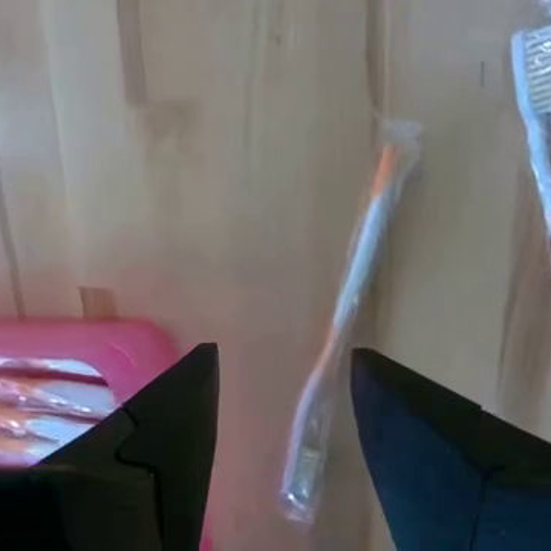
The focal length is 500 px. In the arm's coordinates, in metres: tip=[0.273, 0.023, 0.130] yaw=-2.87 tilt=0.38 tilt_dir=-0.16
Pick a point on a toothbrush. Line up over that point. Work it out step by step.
Toothbrush: pixel (400, 153)
Where the gripper would land: (356, 275)
Offset right in the image ≈ 0.016 m
Offset up in the image ≈ 0.053 m
Image right, in the arm's axes = (cos(yaw), sin(yaw)) = (cos(-2.87), sin(-2.87)) = (-0.963, -0.268)
Image up, in the arm's axes = (-sin(yaw), cos(yaw)) = (0.268, -0.963)
Move = offset right * image right + offset up * image up = 0.016 * (-0.963, -0.268) + 0.053 * (0.268, -0.963) = (-0.001, -0.055) m
Goal = tip + move = (0.273, 0.023) + (-0.001, -0.055) = (0.272, -0.032) m
Length of the move = sqrt((-0.001)^2 + (-0.055)^2) = 0.055 m
Lined up to begin with (within 0.02 m)? 0.055 >= 0.02, so no
